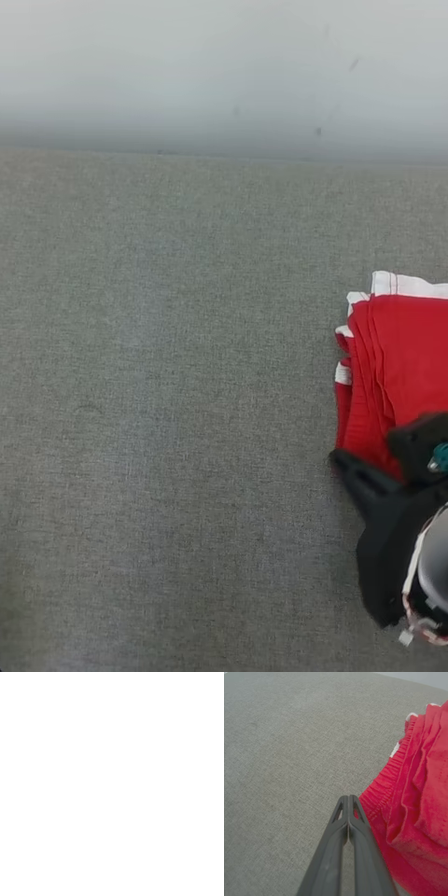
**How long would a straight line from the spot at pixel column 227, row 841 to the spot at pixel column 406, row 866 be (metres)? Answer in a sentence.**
It comes to 0.16 m.

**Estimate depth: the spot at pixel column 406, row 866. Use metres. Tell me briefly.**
Roughly 0.09 m from the viewpoint.

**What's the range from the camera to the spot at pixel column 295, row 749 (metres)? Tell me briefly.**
Close to 0.18 m.

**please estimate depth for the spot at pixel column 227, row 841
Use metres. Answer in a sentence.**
The camera is 0.15 m from the spot at pixel column 227, row 841.

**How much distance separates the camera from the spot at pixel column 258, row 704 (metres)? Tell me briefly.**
Roughly 0.26 m from the viewpoint.

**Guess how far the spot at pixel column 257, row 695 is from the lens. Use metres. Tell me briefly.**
0.28 m from the camera.

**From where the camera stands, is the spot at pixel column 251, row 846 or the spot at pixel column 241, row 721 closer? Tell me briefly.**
The spot at pixel column 251, row 846.

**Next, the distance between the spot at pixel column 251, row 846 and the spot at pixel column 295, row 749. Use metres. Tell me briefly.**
approx 0.11 m

